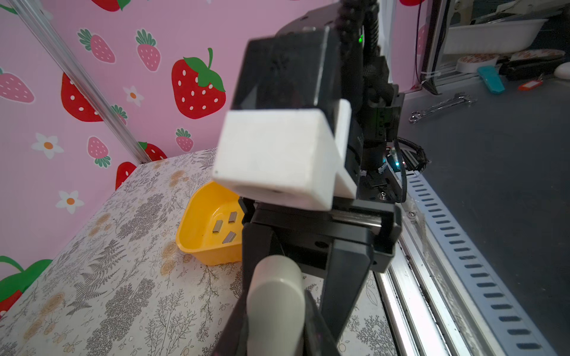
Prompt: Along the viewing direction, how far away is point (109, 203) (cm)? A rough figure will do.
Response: About 61 centimetres.

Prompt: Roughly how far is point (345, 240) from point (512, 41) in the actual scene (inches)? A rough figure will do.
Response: Roughly 34 inches in a straight line.

